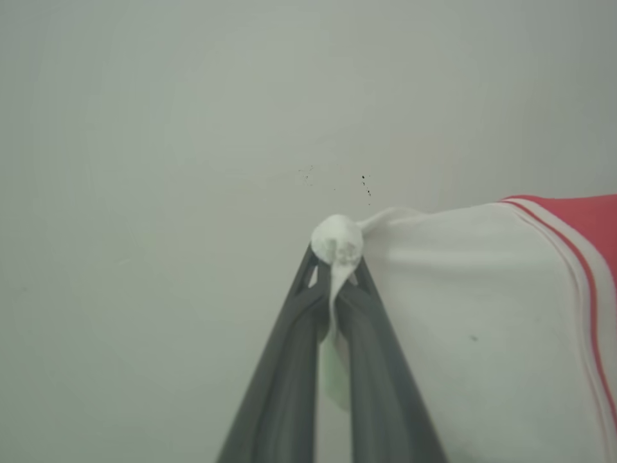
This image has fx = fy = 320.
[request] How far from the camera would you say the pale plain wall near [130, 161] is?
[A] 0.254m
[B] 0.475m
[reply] [B] 0.475m
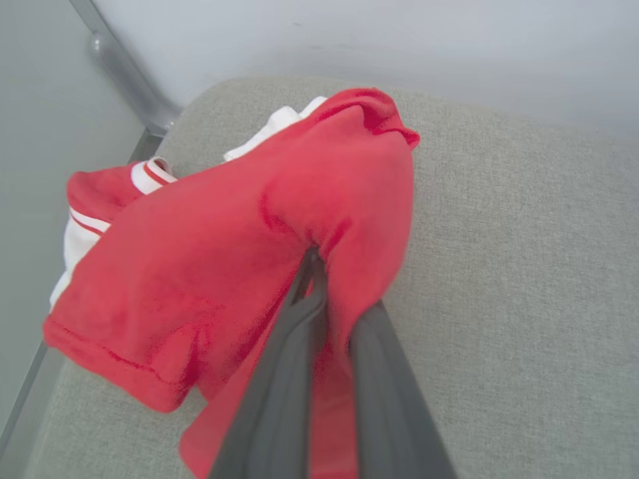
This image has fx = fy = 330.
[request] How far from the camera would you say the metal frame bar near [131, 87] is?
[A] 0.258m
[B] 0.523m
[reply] [B] 0.523m
